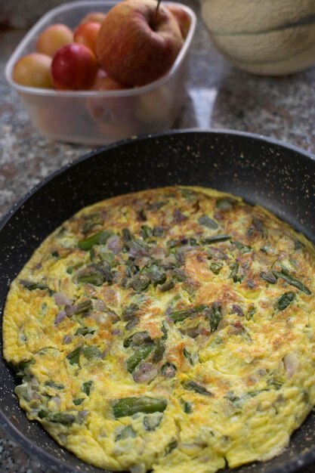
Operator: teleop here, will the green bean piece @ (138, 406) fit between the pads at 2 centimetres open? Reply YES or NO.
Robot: YES
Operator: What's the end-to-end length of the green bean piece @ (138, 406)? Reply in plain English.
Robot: I'd say 3.7 centimetres.
